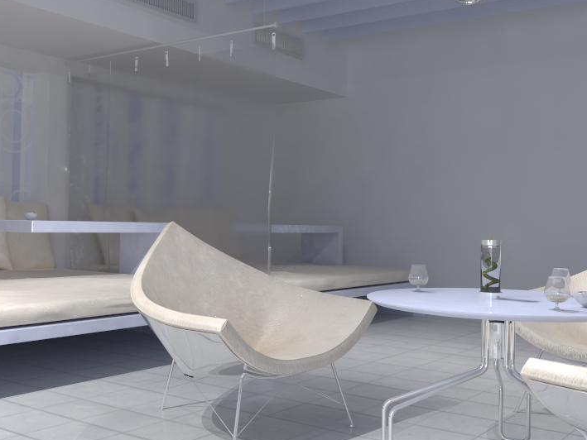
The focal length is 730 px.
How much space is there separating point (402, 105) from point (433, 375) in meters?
3.54

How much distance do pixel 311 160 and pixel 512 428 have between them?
480cm

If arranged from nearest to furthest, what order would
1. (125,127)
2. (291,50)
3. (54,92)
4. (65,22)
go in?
1. (65,22)
2. (125,127)
3. (54,92)
4. (291,50)

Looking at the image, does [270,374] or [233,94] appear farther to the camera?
[233,94]

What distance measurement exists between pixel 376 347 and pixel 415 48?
3.25 metres

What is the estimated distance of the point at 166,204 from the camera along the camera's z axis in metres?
4.98

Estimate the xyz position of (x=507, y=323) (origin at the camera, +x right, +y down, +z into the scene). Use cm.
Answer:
(65, 32, 227)

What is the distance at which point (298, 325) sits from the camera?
2.89 m

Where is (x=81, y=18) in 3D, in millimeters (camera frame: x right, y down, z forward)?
(-1318, -1254, 4505)

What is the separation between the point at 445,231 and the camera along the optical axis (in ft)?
21.5

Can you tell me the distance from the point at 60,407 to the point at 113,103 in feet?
9.28

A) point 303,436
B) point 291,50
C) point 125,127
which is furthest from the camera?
point 291,50

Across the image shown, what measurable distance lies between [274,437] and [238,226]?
2130 mm

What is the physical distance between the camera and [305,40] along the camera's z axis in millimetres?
6529

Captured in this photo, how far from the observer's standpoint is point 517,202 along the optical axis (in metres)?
6.18

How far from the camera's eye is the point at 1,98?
5.38 m

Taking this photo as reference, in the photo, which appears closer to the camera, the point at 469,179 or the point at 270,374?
the point at 270,374

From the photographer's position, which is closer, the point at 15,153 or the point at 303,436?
the point at 303,436

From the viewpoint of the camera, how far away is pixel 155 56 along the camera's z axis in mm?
5478

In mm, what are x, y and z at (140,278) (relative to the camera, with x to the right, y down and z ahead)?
(-539, 205, 2571)

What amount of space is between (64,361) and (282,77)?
3270 mm

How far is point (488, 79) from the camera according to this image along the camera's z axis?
20.8ft

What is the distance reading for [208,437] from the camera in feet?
8.52
